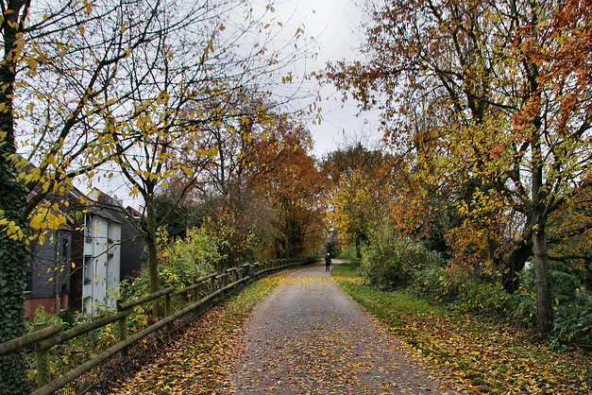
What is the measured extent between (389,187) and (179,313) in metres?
5.58

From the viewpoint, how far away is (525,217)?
9270mm

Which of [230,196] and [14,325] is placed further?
[230,196]

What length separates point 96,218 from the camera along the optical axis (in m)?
26.6

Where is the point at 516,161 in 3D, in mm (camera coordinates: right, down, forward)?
(3831, -630, 6632)

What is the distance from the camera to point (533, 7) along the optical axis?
284 inches

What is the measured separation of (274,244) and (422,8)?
2547 centimetres

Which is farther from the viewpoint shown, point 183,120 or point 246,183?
point 246,183

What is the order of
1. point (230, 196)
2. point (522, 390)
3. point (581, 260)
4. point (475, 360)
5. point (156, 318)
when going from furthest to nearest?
point (230, 196) > point (581, 260) > point (156, 318) > point (475, 360) > point (522, 390)

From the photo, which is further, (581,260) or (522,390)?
(581,260)

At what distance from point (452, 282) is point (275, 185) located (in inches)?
812

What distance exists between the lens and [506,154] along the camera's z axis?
20.0 feet

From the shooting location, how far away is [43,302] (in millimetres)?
21580

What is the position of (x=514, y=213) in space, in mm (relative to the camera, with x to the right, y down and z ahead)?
(5077, 363, 8901)

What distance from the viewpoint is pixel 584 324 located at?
6426mm

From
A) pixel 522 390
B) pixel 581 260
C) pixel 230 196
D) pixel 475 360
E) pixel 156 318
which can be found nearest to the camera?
pixel 522 390

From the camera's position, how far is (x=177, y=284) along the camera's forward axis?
10.1 metres

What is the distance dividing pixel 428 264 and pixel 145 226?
34.5ft

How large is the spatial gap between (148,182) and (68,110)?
290 centimetres

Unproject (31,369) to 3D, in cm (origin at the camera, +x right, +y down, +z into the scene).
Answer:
(-383, 250, 551)

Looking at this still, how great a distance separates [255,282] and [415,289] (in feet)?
29.1

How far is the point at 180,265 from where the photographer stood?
10970 millimetres

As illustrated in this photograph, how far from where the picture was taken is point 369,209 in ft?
68.2
